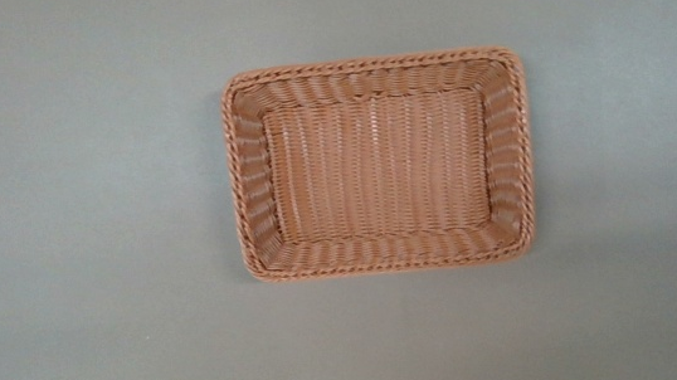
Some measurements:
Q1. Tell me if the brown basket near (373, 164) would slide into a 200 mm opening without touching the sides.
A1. no

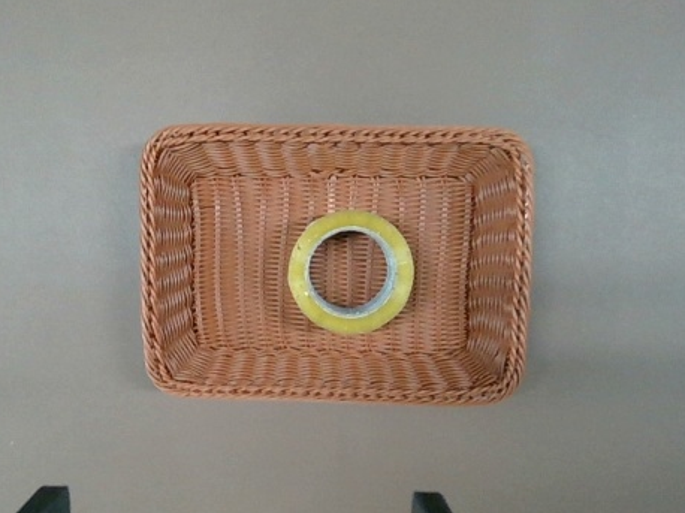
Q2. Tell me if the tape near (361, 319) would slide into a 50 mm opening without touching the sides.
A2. no

